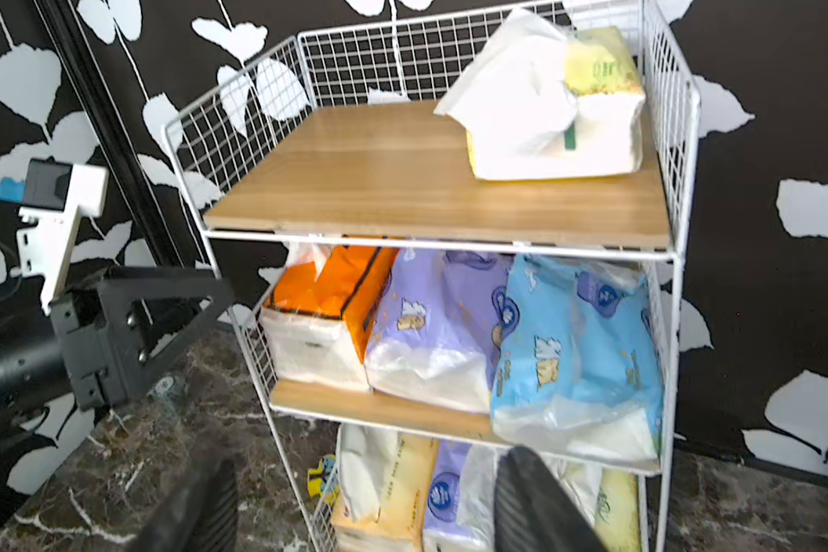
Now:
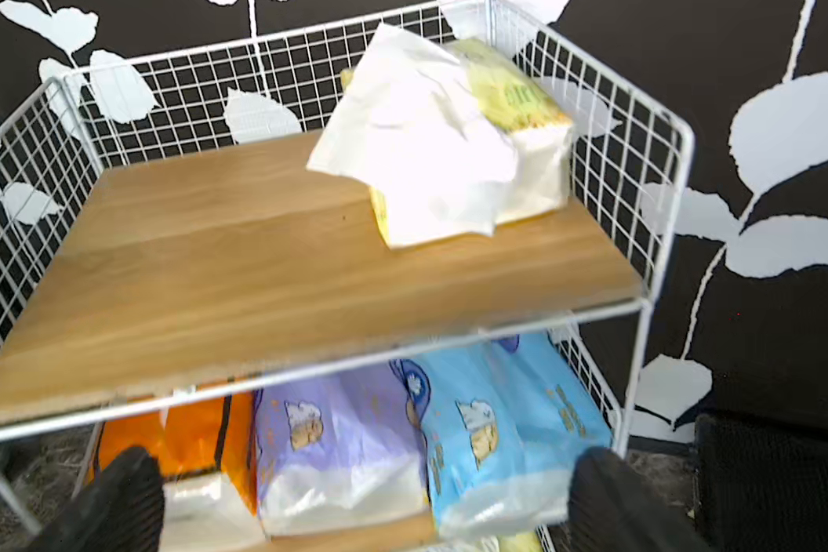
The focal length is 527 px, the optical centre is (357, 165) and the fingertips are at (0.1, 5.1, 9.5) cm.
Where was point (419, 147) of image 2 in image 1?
[505, 100]
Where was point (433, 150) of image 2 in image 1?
[515, 103]
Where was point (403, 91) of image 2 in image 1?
[508, 58]
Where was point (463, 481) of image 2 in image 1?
[522, 396]
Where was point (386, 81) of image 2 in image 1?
[500, 50]
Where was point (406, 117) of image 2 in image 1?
[502, 77]
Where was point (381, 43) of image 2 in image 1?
[508, 22]
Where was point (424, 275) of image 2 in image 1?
[498, 200]
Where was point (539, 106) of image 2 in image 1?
[618, 78]
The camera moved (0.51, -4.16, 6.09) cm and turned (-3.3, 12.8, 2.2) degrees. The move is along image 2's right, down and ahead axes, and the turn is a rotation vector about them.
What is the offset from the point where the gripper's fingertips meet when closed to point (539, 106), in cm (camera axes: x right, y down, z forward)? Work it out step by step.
Match in image 1: (618, 78)
Lens distortion: small
Without the rotation = (618, 78) rotated by (3.3, -12.8, -2.2) degrees = (482, 47)
Disparity in y = 47 - 106 = -59 px
Pixels from centre = 47 - 165 = -118 px
Depth = (focal length * move down - pixels from centre * move ahead) / disparity = (527 * (-4.16) - (-118) * 6.09) / (-59) = (-2192.32 - (-718.62)) / (-59) = -1473.7 / (-59) = 25.0 cm
Right of the camera: about 8.6 cm
Down from the camera: about -2.6 cm
From the fingertips = (right, down, depth) - fingertips = (8.6, -2.6, 25.0) - (0.1, 5.1, 9.5) = (8.5, -7.7, 15.5) cm
If I closed now, would that point be between the fingertips? no
